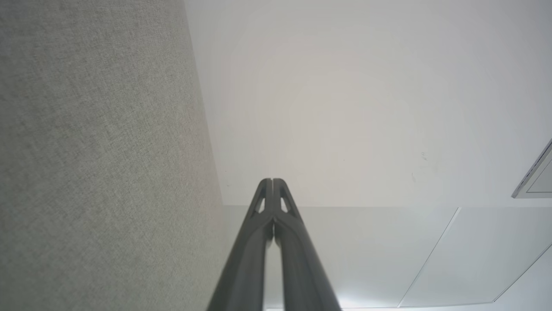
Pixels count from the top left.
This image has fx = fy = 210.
Q1. Checking: how far is the point at 125,184 from my camera right now? Give it in m. A rough figure will do.
A1. 0.18 m

Q2. Camera distance of the point at 155,125? Give it in m. A rough figure will do.
A2. 0.22 m

Q3. How much farther into the scene does the point at 137,236 lie than the point at 89,119? Give it in m. A rough figure will do.
A3. 0.05 m

